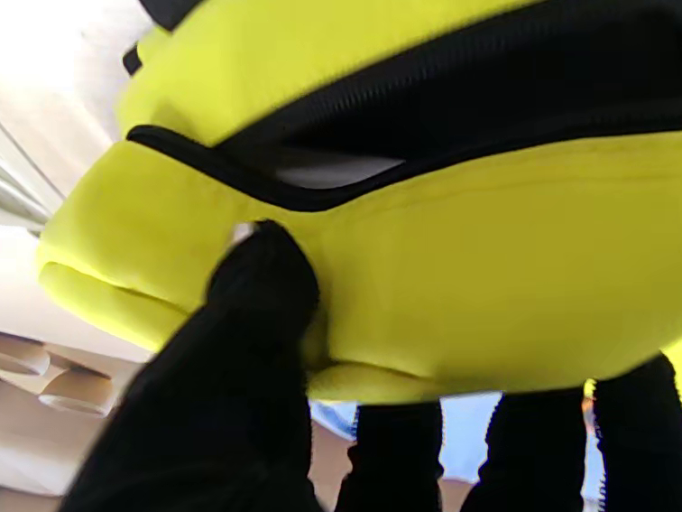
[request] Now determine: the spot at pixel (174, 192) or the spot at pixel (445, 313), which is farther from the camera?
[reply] Of the spot at pixel (174, 192) and the spot at pixel (445, 313), the one farther from the camera is the spot at pixel (174, 192).
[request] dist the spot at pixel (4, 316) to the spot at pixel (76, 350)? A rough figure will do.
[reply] Straight-line distance, the spot at pixel (4, 316) to the spot at pixel (76, 350): 0.13 m.
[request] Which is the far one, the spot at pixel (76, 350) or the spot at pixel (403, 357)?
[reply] Between the spot at pixel (76, 350) and the spot at pixel (403, 357), the more distant from the lens is the spot at pixel (76, 350).
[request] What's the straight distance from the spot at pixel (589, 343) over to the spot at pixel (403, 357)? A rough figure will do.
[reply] The distance separating the spot at pixel (589, 343) and the spot at pixel (403, 357) is roughly 0.04 m.
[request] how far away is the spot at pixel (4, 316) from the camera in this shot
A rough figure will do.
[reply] The spot at pixel (4, 316) lies at roughly 0.74 m from the camera.
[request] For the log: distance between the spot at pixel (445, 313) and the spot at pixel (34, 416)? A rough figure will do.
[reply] The estimated distance from the spot at pixel (34, 416) to the spot at pixel (445, 313) is 0.89 m.
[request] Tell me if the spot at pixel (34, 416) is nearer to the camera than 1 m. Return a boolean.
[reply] True
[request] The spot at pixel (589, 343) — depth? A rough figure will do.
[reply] The photo places the spot at pixel (589, 343) at a depth of 0.09 m.
